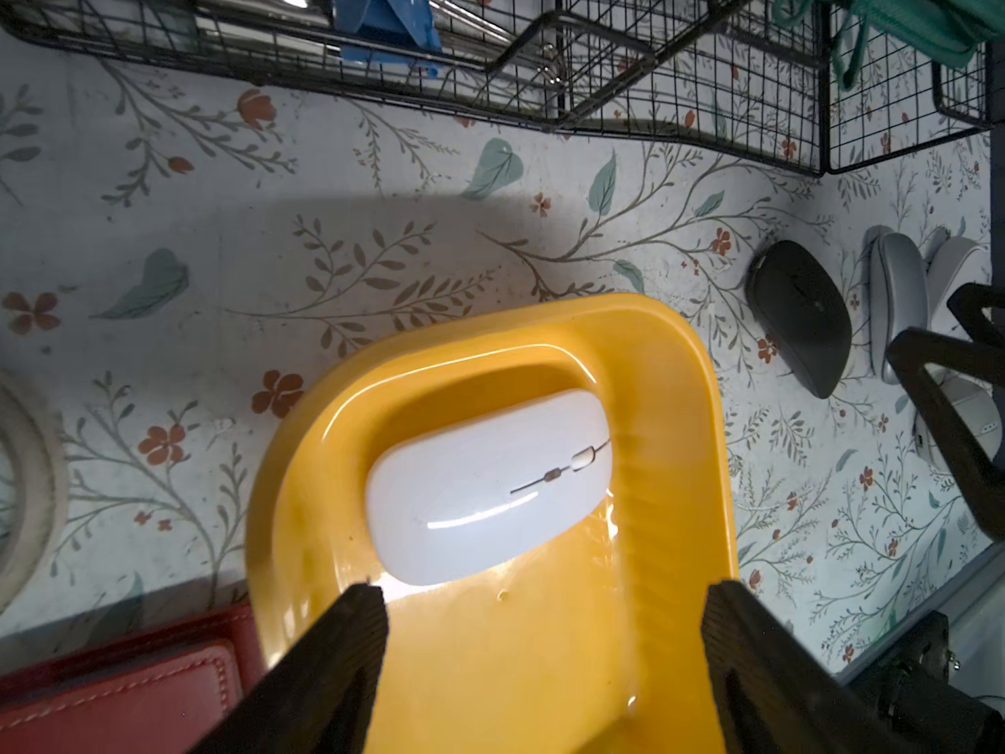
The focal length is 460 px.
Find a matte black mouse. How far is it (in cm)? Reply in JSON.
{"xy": [794, 297], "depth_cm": 27.9}
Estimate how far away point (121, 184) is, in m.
0.141
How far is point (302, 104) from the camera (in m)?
0.164
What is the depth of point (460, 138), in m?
0.193
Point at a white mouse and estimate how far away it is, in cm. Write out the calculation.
Pixel: (482, 489)
Edge pixels: (369, 531), (611, 450)
Span in the image = √((611 − 369)² + (531 − 450)²) = 255 px
Real span ≈ 10.5 cm
Depth = focal length × real span / span in the image = 460 × 10.5 / 255 = 18.9 cm
